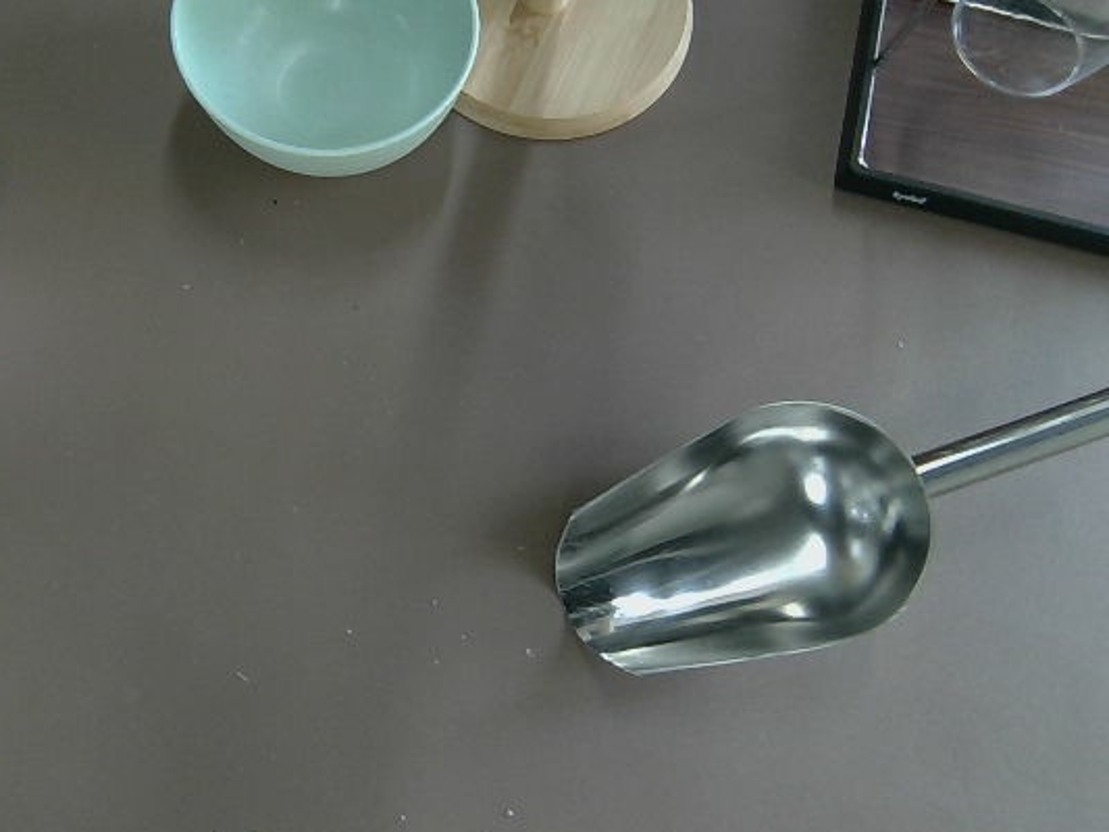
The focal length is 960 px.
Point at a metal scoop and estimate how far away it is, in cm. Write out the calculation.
Pixel: (772, 537)
Opposite edges: (819, 403), (854, 633)
Apparent span = sqrt((854 - 819)^2 + (633 - 403)^2) = 233 px
True span ≈ 9.3 cm
Distance = focal length * true span / apparent span = 960 * 9.3 / 233 = 38.3 cm
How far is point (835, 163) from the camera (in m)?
0.477
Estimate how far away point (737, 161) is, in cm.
47.5
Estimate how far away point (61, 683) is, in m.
0.394
